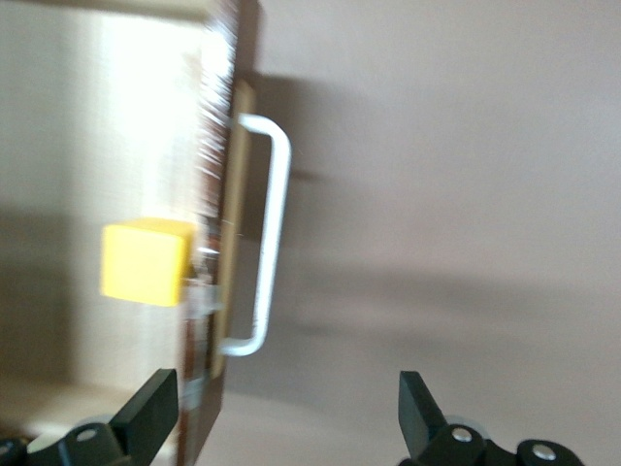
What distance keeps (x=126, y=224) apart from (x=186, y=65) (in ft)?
0.390

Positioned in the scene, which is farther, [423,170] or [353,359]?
[353,359]

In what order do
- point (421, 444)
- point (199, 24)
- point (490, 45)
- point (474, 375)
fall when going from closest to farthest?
point (421, 444) < point (199, 24) < point (490, 45) < point (474, 375)

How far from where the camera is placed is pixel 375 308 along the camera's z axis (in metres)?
0.405

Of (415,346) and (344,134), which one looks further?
(415,346)

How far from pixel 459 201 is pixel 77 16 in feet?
1.152

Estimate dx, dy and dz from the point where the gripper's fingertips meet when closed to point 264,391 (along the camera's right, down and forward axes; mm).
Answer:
(-47, 118, 274)

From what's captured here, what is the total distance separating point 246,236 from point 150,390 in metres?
0.282

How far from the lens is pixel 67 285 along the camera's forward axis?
302 millimetres

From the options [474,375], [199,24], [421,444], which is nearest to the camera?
[421,444]

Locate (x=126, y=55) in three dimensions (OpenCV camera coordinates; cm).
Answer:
(-13.2, -12.8, 26.4)

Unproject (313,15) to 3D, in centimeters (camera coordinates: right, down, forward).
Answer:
(0.0, -21.3, 35.9)

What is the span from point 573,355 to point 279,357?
31.2 cm

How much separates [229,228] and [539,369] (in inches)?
14.22

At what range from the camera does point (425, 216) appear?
38.1 centimetres

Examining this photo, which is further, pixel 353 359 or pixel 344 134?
pixel 353 359

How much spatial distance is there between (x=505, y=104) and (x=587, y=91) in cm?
7.2

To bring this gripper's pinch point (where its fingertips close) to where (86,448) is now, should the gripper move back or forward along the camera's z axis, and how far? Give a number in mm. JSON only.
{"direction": "back", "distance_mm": 64}

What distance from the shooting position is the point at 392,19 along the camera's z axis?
0.351 meters

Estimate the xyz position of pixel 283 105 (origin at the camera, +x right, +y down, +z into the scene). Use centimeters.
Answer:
(-3.0, -13.3, 37.8)

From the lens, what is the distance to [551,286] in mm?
379

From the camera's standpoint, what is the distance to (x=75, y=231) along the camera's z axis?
0.289 meters

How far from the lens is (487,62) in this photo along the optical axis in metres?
0.348

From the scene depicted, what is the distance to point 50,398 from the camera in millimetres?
298

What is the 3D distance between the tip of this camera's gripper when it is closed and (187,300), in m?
0.094

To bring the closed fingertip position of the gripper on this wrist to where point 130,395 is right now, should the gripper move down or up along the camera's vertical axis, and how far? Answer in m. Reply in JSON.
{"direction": "down", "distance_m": 0.073}

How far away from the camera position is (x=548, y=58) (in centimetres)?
34.2
